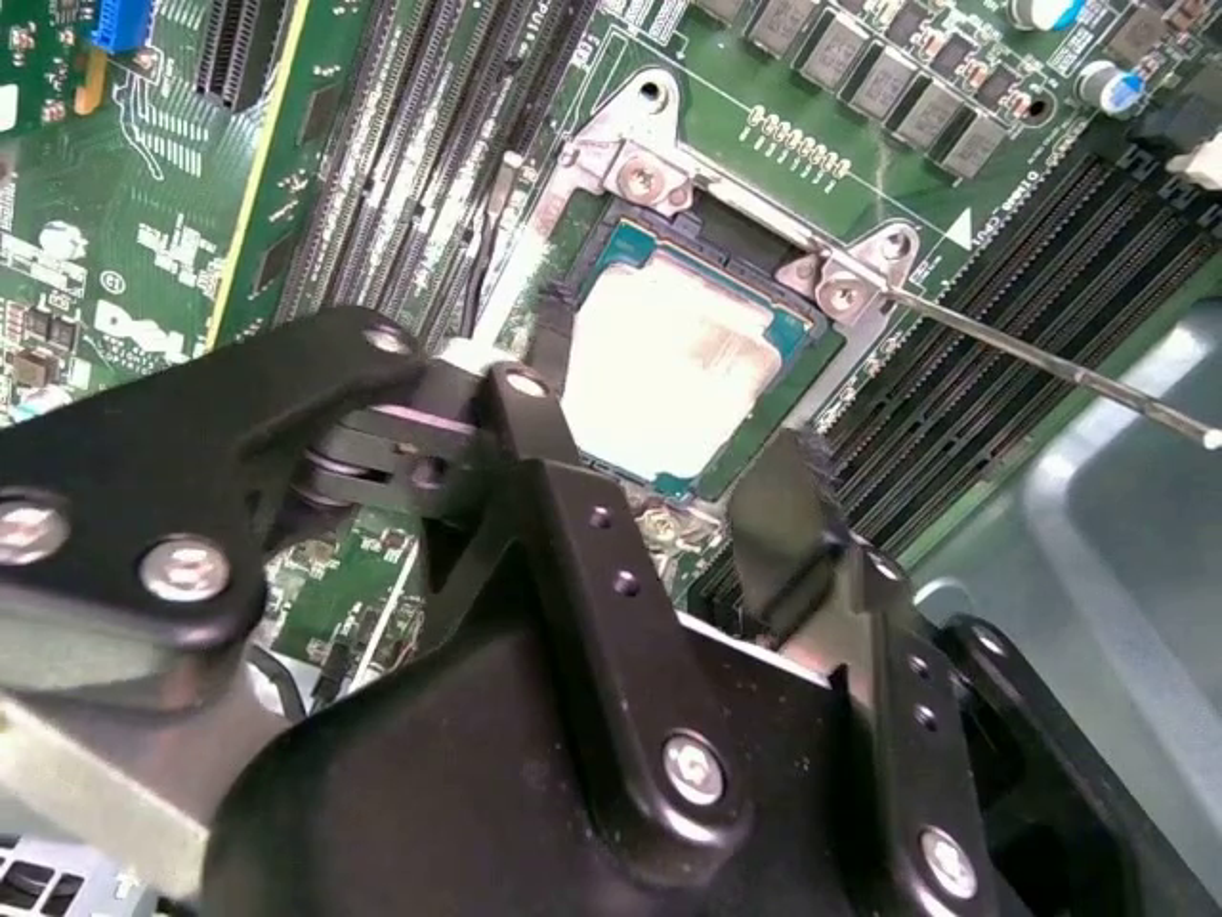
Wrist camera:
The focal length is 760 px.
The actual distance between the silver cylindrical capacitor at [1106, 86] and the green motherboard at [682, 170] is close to 72 mm.
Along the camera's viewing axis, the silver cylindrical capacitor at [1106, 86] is 125 mm out.
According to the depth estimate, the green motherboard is 140 mm from the camera.
